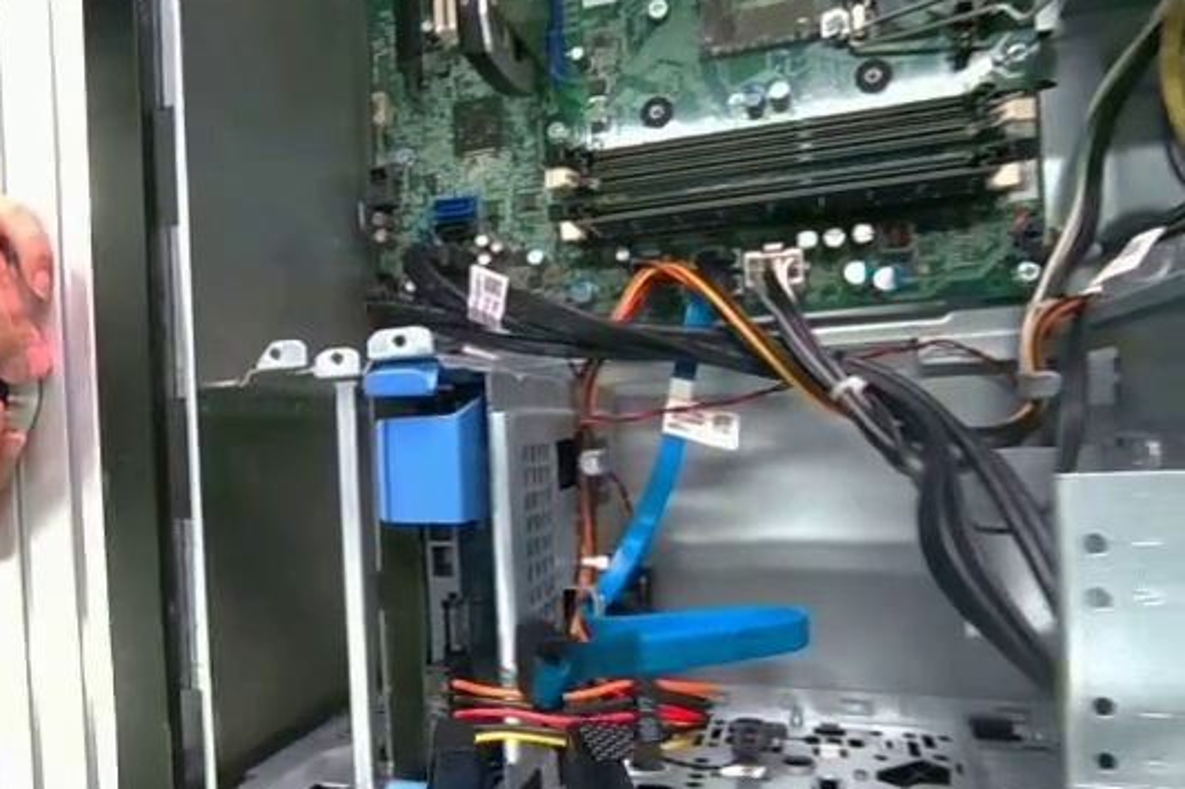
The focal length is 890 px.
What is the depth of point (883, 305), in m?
0.307
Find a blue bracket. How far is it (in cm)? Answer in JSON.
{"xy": [663, 643], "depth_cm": 21.9}
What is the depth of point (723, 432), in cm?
28.8
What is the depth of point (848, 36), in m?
0.306
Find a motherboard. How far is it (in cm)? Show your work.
Position in the image: (728, 76)
Opposite edges: (374, 95), (1034, 95)
Size in pixels = 1034 − 374 = 660 px
True size ≈ 24.2 cm
Distance = focal length × true size ÷ size in pixels = 890 × 24.2 ÷ 660 = 32.6 cm
